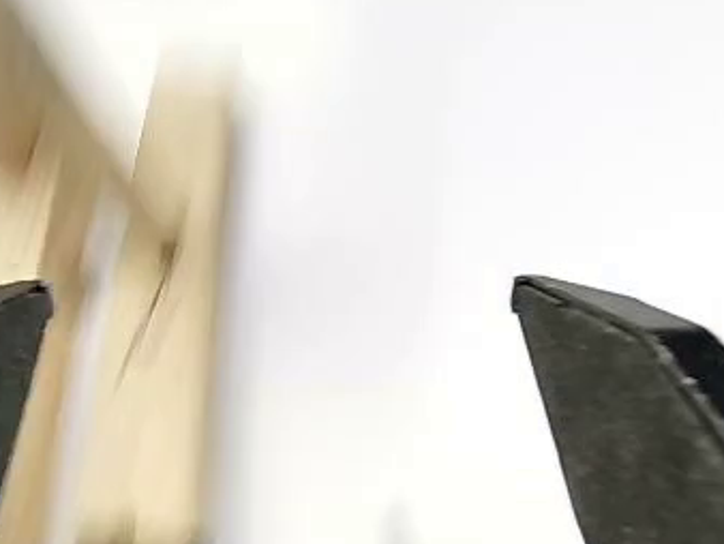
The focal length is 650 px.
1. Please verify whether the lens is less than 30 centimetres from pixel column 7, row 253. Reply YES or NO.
YES
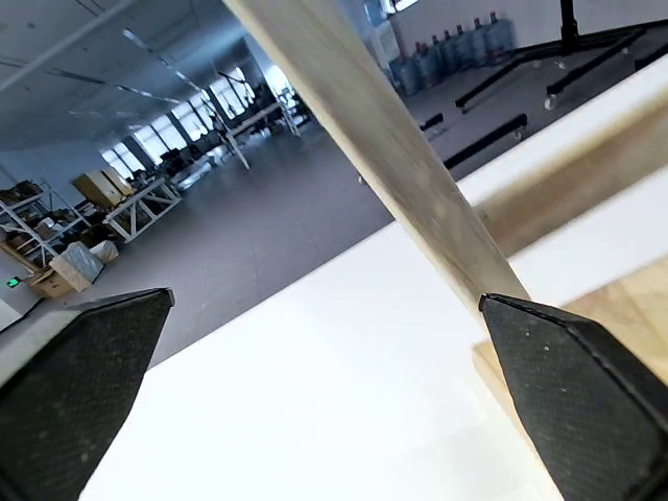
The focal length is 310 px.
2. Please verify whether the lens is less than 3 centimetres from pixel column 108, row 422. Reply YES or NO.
NO
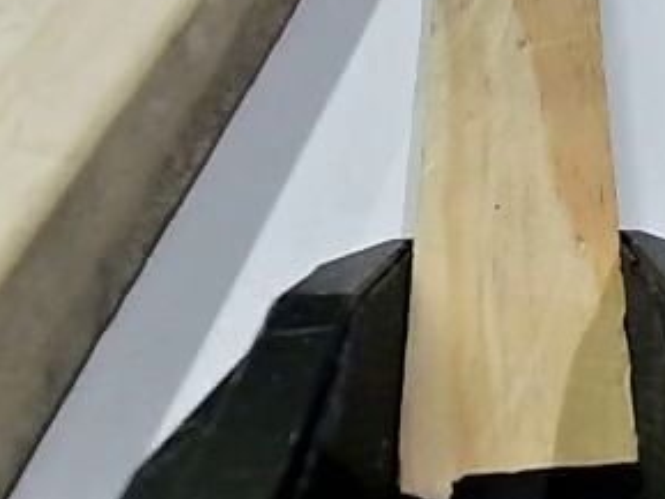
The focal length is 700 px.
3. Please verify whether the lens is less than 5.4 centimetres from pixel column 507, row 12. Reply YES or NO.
NO
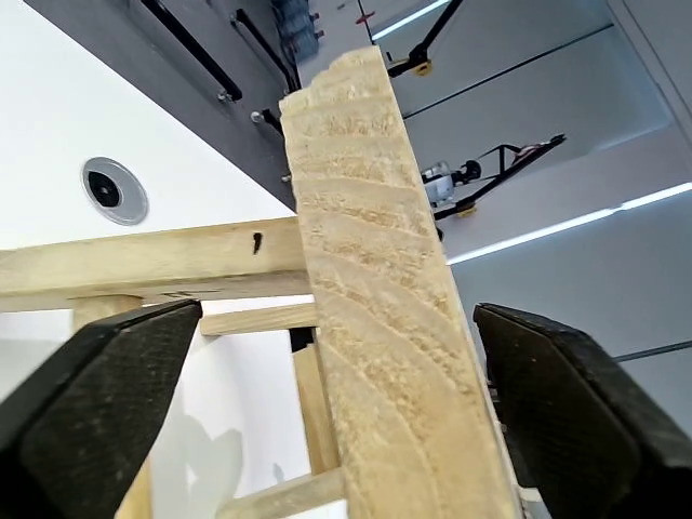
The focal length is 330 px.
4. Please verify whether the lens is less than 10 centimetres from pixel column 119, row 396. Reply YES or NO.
YES
